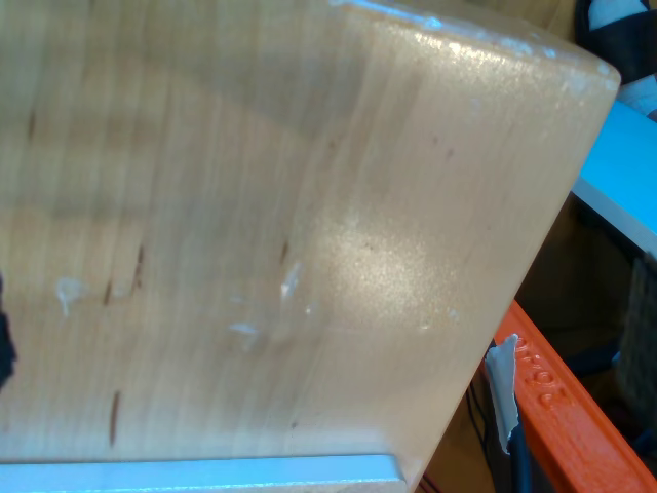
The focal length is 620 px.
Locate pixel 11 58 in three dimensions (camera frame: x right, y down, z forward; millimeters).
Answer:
(-51, -29, 98)

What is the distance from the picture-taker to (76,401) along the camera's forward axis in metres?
0.139

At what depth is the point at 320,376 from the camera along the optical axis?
0.156 m

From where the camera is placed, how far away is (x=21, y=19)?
3.78 inches

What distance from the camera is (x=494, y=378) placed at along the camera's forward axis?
0.241 m

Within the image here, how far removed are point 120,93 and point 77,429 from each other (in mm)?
81

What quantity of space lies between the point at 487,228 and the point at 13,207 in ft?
0.321

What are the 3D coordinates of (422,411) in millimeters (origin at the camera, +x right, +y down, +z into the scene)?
(24, 47, 175)

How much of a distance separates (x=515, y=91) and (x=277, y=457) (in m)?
0.111

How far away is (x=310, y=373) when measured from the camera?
0.155 m

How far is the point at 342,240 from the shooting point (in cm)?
13.5

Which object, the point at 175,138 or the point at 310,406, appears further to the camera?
the point at 310,406

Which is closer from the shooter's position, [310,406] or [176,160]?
[176,160]

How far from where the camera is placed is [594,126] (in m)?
0.138

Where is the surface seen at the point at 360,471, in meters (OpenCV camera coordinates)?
(0.007, 0.064, 0.176)

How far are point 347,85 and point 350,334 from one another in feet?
0.204

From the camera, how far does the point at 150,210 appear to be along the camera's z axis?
4.68 inches

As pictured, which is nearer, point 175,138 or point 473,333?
point 175,138

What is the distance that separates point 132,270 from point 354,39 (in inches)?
2.44

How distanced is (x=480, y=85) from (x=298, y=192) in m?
0.042

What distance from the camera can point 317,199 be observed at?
12.8cm
